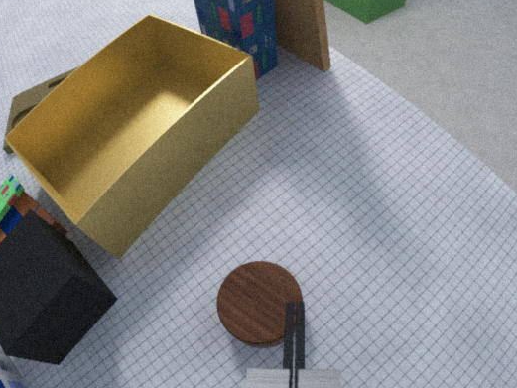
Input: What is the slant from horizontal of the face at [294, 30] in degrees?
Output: 79
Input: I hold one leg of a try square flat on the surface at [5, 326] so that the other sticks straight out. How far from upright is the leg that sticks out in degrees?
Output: 0
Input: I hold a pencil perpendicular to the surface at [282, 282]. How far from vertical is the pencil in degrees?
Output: 0
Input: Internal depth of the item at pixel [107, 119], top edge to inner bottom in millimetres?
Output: 74
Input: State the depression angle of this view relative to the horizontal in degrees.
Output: 61
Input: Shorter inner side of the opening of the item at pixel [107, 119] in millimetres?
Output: 147
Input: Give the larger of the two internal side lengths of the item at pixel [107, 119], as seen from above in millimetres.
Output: 197
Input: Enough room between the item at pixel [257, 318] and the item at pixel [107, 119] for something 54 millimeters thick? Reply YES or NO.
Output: YES.
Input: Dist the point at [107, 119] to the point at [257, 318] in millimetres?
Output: 283
